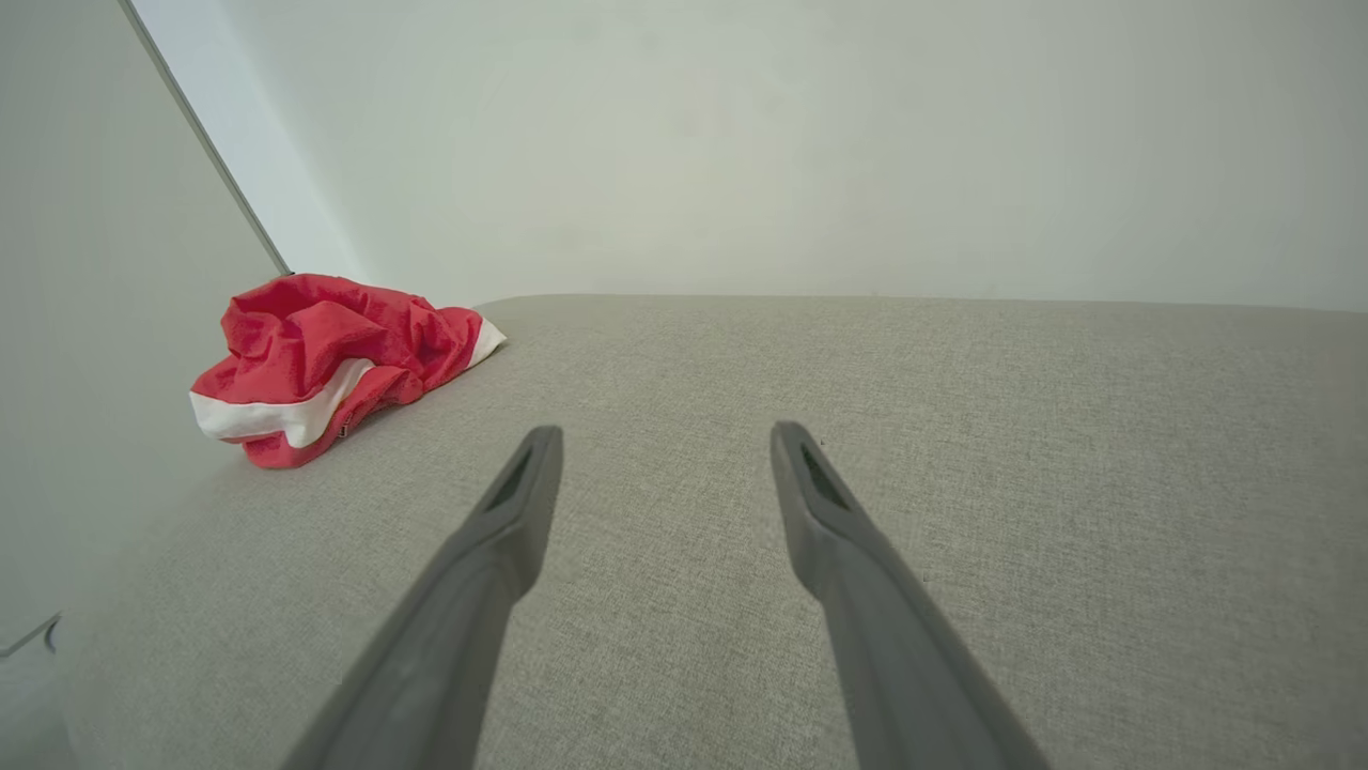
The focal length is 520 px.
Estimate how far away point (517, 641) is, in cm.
20.8
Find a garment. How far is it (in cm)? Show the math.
Position in the image: (344, 345)
Opposite edges: (198, 421), (417, 296)
Span in pixels = √((417 - 198)² + (421 - 296)²) = 252 px
Real span ≈ 18.5 cm
Depth = focal length × real span / span in pixels = 520 × 18.5 / 252 = 38.2 cm
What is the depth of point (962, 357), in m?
0.283
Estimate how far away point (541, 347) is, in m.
0.434
